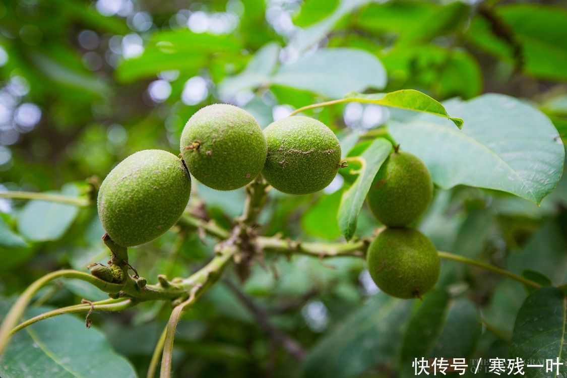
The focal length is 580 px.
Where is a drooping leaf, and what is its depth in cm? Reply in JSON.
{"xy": [406, 103], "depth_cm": 27.0}
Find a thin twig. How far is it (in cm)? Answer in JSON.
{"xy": [78, 308], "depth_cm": 26.3}
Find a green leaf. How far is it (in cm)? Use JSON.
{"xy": [177, 54], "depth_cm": 52.1}
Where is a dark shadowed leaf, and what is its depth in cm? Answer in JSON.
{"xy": [362, 185], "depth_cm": 28.0}
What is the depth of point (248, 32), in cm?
58.6
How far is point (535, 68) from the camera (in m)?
0.493
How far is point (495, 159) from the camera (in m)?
0.290
